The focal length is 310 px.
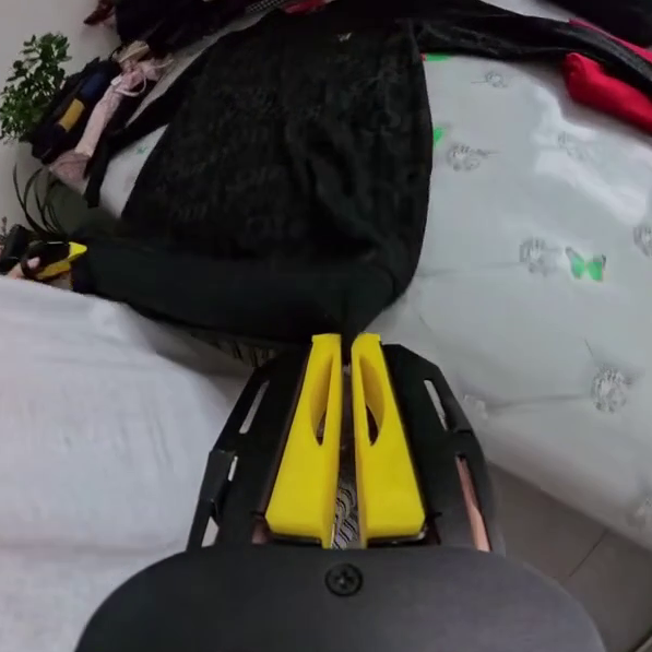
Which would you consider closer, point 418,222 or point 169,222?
point 418,222

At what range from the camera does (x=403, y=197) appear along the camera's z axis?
0.262 m

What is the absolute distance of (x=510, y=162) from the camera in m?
0.237

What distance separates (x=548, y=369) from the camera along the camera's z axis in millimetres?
195

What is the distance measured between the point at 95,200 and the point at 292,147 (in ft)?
1.929

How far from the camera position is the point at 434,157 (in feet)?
0.879

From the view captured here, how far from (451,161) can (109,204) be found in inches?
26.67

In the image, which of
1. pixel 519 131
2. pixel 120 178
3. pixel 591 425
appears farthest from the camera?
pixel 120 178

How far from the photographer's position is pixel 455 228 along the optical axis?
24.6 centimetres

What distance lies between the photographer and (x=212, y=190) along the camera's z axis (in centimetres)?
36.1

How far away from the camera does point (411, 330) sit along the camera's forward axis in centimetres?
24.7

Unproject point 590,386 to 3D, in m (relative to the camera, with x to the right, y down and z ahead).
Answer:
(0.201, 0.043, 0.178)

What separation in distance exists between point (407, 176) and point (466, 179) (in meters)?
0.056

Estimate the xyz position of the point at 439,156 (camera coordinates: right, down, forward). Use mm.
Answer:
(111, -167, 266)

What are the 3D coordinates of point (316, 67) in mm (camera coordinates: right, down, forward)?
(-14, -367, 349)

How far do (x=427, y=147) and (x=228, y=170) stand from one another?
9.54 inches

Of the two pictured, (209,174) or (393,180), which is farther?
(209,174)

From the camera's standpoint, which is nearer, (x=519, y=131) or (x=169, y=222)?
(x=519, y=131)

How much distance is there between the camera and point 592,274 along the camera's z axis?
0.194 metres

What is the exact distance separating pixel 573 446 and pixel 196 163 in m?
0.540

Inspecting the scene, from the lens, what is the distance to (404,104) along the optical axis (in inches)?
11.22

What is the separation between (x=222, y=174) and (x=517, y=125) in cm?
34.9

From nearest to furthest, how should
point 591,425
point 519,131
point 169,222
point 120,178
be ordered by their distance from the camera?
point 591,425 < point 519,131 < point 169,222 < point 120,178
